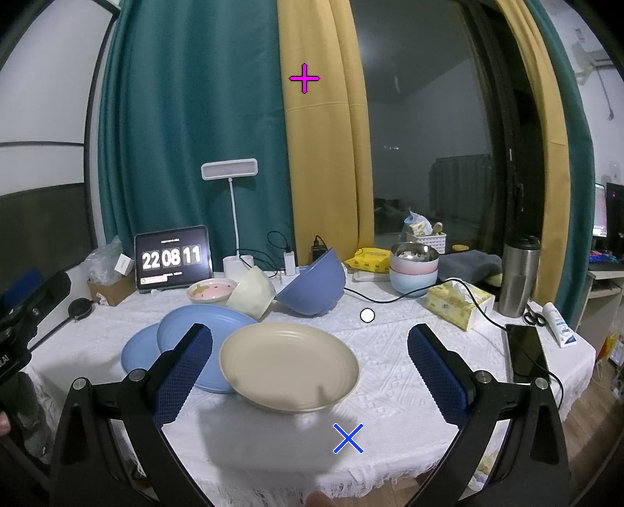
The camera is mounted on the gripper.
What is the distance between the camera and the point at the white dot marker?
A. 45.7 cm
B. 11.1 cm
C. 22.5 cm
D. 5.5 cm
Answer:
A
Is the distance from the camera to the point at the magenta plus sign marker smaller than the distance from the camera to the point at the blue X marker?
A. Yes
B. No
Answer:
B
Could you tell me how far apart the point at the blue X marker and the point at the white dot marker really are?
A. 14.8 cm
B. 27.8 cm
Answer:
B
